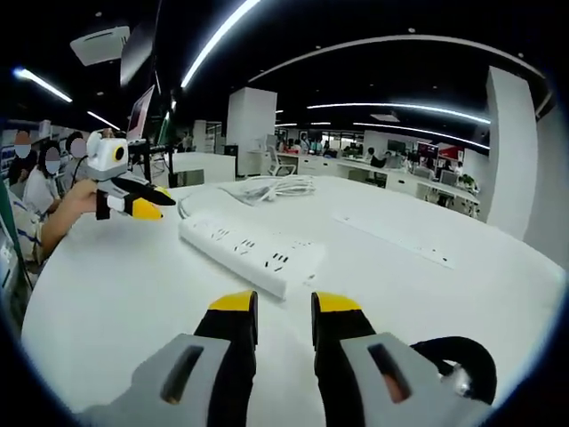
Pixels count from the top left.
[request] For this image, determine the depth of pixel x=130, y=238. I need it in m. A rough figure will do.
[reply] 0.24 m
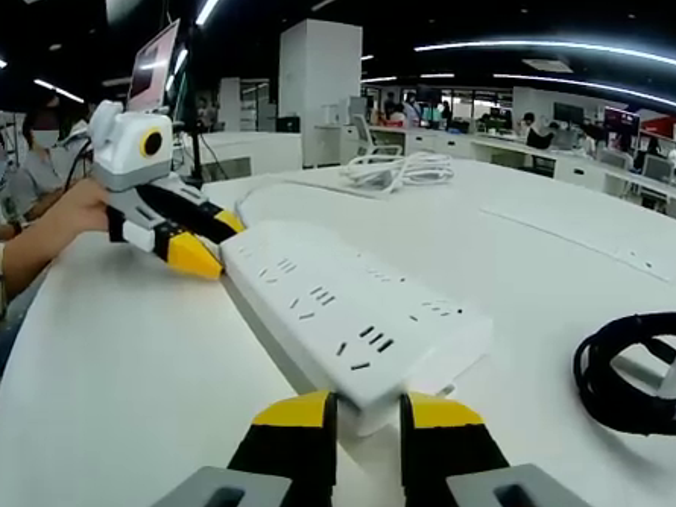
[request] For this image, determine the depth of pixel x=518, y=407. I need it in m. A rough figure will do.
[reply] 0.13 m
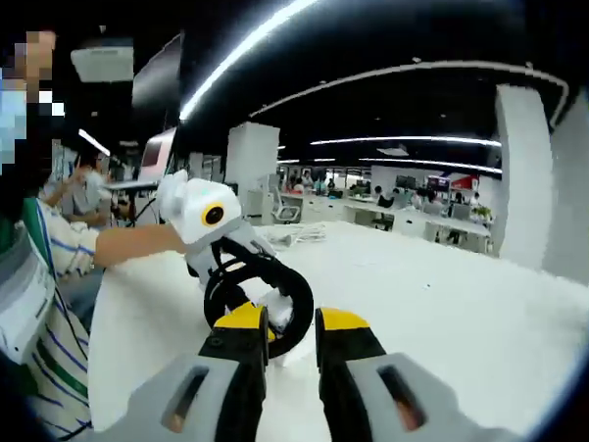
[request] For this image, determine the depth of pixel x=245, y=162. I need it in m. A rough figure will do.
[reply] 5.25 m
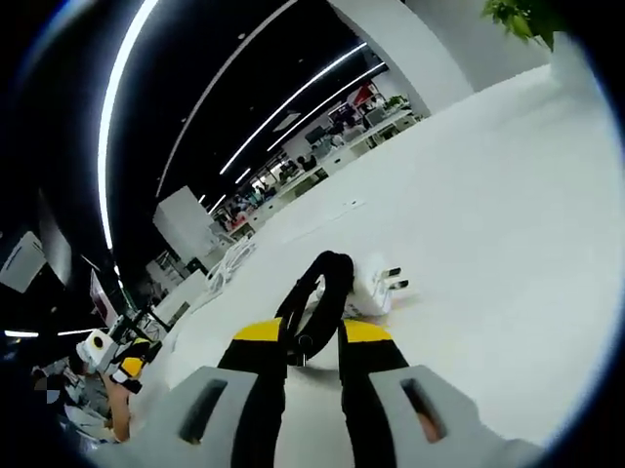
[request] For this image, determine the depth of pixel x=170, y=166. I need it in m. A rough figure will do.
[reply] 3.66 m
